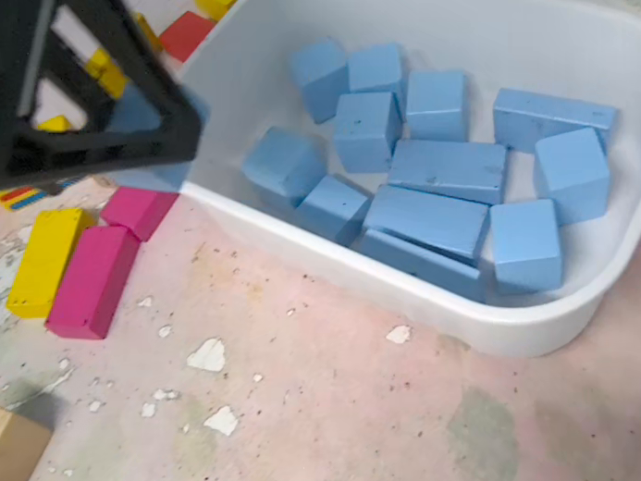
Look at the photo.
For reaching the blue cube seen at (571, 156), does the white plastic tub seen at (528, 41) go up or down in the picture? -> down
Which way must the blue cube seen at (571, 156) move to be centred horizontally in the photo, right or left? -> left
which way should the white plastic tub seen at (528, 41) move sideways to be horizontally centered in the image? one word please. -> left
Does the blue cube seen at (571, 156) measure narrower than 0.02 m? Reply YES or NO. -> NO
